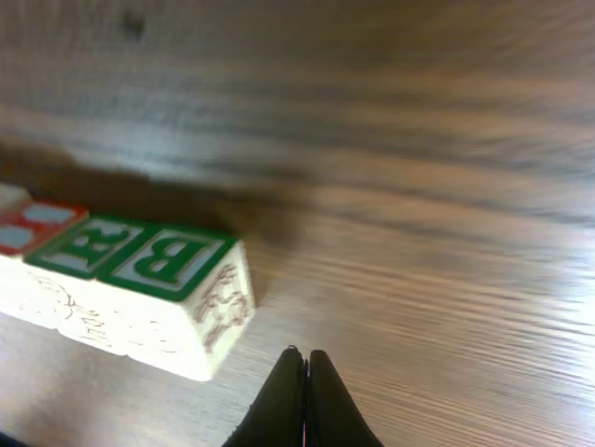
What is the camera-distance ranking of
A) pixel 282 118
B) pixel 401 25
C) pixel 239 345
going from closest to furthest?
1. pixel 401 25
2. pixel 282 118
3. pixel 239 345

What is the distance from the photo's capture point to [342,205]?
0.099m

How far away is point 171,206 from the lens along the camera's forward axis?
124 mm

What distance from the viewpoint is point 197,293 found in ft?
0.331

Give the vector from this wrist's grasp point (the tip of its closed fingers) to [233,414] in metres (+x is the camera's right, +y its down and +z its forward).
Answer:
(-0.030, 0.051, 0.086)

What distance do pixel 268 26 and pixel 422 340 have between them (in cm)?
8.9

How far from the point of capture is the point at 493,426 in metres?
0.118

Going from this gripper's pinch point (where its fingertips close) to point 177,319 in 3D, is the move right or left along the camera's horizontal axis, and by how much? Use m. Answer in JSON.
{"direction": "left", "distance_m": 0.030}

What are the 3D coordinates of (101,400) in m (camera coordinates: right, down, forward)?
(-0.116, 0.105, 0.238)

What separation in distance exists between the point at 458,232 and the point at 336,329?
51 mm

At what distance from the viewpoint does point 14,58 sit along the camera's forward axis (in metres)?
0.118

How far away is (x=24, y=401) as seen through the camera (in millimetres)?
304

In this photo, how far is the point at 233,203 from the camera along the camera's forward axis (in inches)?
4.45

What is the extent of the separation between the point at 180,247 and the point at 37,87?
0.065 m

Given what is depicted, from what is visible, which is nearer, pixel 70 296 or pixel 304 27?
pixel 304 27

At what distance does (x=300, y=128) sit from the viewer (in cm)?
9.3

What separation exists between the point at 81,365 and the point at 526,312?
0.224m

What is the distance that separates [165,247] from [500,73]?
9.4 centimetres

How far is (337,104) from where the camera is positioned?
0.086 m

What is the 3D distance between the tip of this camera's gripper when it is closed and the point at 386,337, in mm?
33

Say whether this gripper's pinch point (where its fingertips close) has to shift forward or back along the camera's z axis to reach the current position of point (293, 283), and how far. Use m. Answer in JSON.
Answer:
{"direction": "forward", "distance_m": 0.026}

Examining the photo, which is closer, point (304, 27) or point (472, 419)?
point (304, 27)

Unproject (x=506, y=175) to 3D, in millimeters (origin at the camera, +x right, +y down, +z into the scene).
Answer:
(42, -10, 80)

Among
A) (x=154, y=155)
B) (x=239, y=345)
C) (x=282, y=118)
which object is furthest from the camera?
(x=239, y=345)

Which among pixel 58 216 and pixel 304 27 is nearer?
pixel 304 27

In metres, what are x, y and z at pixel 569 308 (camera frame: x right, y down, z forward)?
(0.061, 0.019, 0.089)

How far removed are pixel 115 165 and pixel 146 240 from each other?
0.084ft
